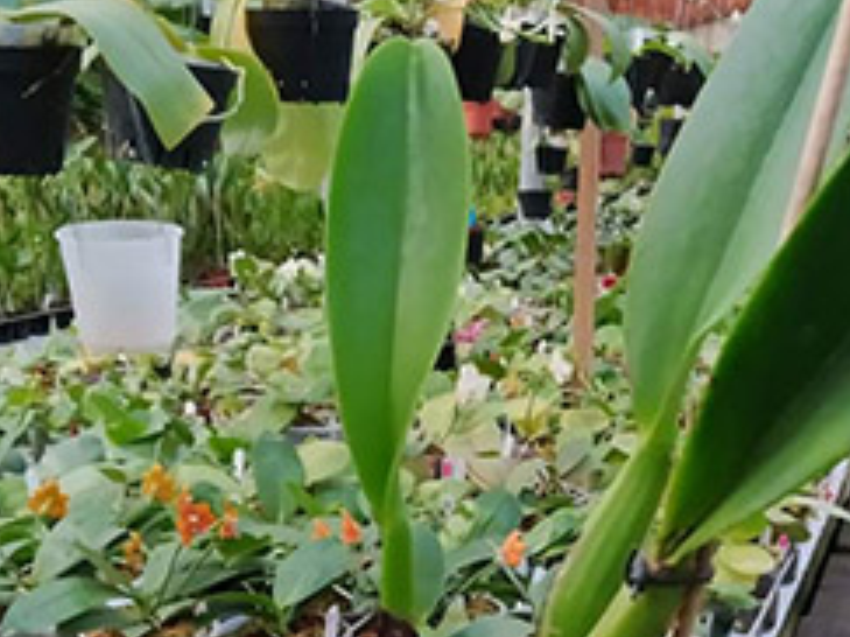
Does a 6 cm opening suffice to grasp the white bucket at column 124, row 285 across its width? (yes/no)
no

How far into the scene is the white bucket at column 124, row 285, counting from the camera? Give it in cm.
225.7 cm

